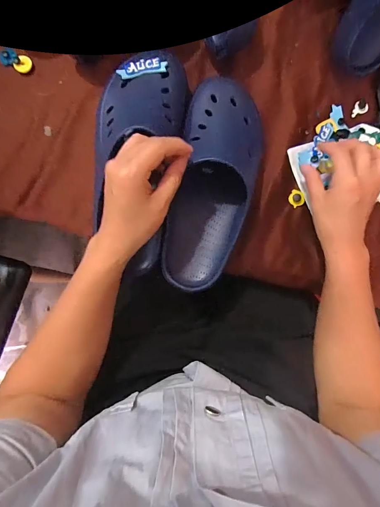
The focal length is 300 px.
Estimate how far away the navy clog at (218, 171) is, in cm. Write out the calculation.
Edge pixels: (235, 81), (192, 291)
Real size ≈ 28.4 cm
Apparent size = √((235 - 192)² + (291 - 81)²) = 214 px
Depth = focal length × real size / apparent size = 300 × 28.4 / 214 = 39.8 cm
